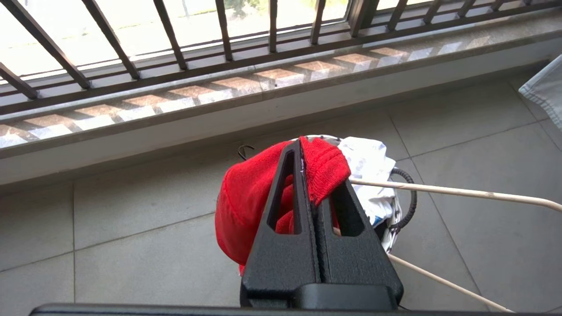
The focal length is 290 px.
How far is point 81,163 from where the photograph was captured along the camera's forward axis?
0.92 m

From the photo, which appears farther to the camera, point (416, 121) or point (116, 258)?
point (416, 121)

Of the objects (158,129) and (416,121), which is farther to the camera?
(416,121)

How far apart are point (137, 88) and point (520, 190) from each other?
140.2cm

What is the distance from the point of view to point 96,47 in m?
0.73

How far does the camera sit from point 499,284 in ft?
3.05

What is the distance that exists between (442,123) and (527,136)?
35.6cm

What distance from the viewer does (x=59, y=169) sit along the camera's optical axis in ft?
2.99

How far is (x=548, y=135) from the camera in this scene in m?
1.18

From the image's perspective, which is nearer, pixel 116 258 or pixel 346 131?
pixel 116 258

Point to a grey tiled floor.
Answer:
[131, 211]

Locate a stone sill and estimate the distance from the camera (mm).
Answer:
[263, 83], 910 mm

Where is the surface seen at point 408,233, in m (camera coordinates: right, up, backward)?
(0.445, -0.248, -0.997)

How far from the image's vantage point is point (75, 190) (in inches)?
37.57

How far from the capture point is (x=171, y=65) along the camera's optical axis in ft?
2.67

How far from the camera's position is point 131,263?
86.2cm

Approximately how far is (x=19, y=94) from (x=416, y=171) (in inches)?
51.27

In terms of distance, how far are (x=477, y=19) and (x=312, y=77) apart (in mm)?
628

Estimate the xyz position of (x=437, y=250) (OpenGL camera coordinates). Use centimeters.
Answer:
(53.3, -30.3, -97.2)
